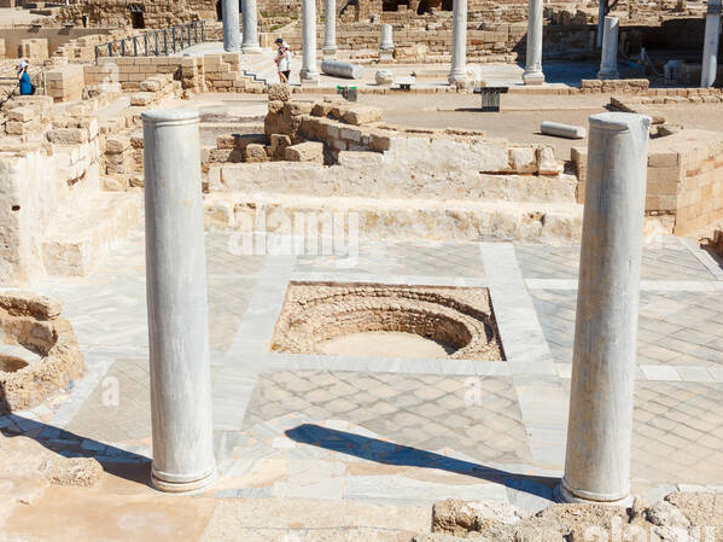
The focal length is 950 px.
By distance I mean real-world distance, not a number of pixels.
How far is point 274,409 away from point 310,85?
20504mm

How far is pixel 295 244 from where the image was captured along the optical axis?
1222cm

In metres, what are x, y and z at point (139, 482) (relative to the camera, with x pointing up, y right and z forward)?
(-1.49, -1.57, 6.56)

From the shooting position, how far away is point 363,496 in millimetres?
6388

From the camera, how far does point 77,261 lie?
10572 mm

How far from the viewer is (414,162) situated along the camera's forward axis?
14.1 m

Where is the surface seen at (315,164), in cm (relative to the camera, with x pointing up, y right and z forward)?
(163, -72, 1464)

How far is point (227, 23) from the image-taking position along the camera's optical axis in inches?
1239

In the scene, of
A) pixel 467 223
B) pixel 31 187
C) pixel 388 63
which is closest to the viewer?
pixel 31 187

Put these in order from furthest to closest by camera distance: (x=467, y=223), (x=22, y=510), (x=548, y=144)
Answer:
(x=548, y=144) > (x=467, y=223) > (x=22, y=510)

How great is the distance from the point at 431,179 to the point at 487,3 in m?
35.6

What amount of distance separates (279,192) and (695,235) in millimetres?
5968

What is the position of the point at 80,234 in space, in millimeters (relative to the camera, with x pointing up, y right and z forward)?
(424, -3294, 10919)

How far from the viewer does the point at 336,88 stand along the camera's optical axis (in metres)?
25.8

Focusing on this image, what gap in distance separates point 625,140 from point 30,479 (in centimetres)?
449

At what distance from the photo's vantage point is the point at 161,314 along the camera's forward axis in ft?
20.6

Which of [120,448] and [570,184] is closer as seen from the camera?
[120,448]

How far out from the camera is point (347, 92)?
2290 cm

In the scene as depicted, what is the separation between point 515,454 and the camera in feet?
23.2

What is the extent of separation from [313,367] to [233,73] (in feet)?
66.0

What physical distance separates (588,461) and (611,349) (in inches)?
30.2

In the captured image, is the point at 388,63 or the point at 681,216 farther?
the point at 388,63

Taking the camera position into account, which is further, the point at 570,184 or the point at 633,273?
the point at 570,184
